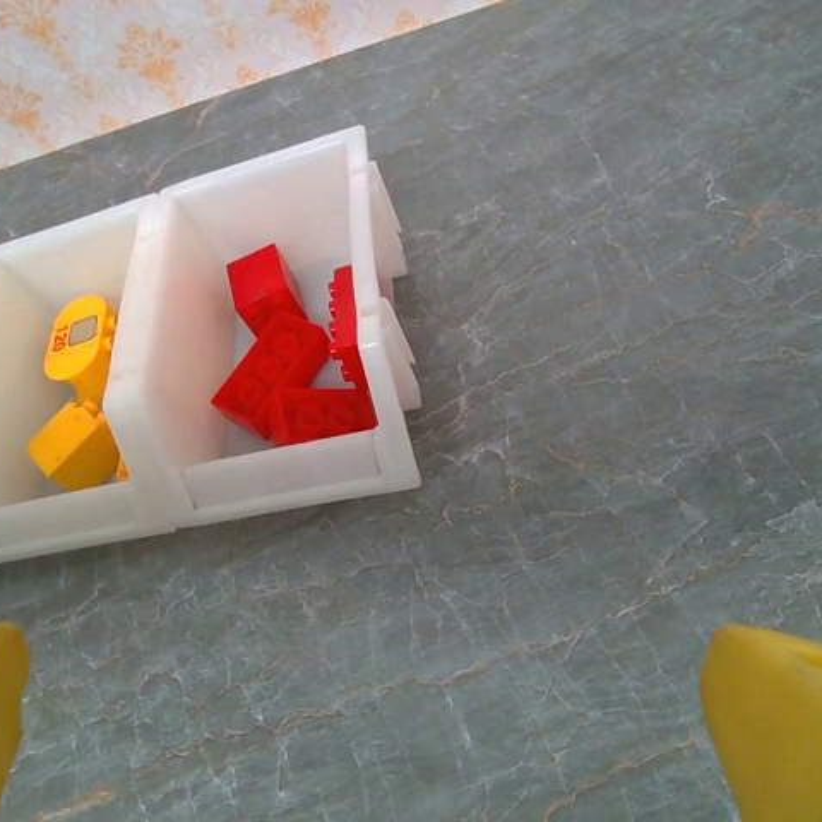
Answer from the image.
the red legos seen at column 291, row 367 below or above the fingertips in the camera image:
Above
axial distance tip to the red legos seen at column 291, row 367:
10 inches
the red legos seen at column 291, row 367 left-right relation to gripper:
Left
